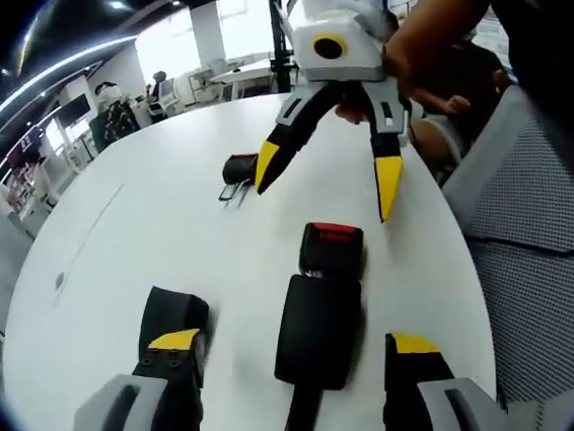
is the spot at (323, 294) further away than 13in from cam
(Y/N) N
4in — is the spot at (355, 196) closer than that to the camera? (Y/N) N
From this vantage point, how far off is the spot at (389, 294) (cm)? 14.8cm
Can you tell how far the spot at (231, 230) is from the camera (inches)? 8.7in
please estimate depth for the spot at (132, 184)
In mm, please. 358mm
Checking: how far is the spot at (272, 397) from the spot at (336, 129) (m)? 0.391m
